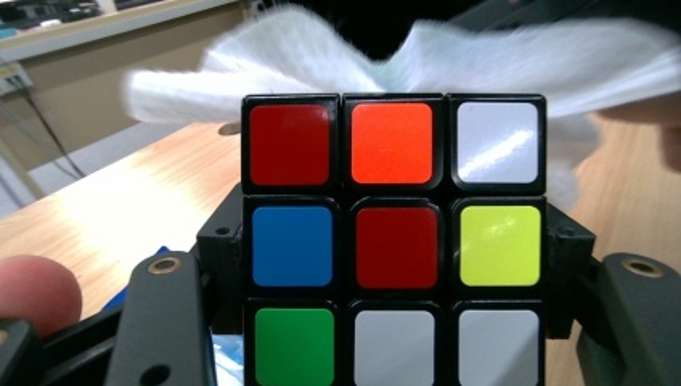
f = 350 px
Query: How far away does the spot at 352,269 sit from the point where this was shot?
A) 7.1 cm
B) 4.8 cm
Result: A)
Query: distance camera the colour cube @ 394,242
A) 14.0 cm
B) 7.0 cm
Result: B)
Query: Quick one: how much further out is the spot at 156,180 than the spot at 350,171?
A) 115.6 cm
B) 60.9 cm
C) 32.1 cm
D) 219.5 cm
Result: C)
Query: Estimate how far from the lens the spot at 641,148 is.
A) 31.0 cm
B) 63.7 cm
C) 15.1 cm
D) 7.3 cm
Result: A)
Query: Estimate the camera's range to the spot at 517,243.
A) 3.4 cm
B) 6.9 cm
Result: B)
